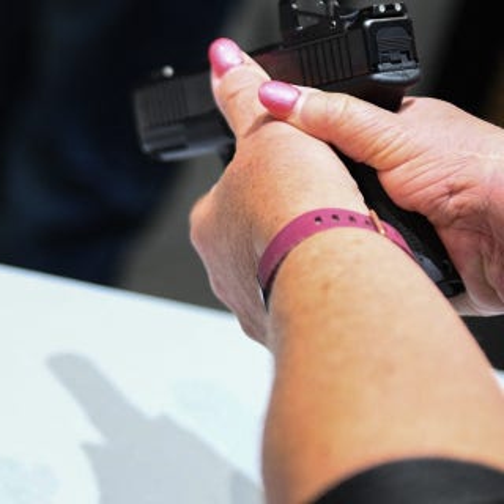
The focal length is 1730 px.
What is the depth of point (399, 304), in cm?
63.3
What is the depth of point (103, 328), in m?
0.953
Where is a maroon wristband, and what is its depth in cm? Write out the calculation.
Location: (309, 230)
Endpoints: (259, 260), (377, 216)
Size in the image = √((377 − 259)² + (260 − 216)²) = 126 px
Real size ≈ 4.9 cm
Depth = focal length × real size / size in the image = 1730 × 4.9 / 126 = 67.3 cm
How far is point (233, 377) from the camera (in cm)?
94.0
